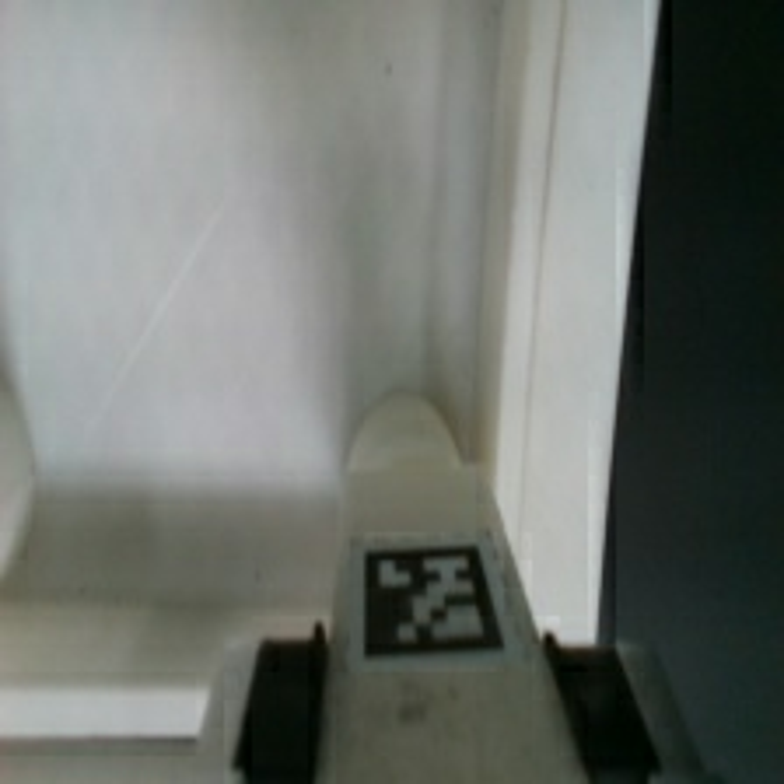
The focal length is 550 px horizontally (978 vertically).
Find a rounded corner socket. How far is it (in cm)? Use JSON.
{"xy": [421, 439], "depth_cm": 12.7}
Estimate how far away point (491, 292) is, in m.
0.14
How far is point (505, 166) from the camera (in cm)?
13.9
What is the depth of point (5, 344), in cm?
14.2
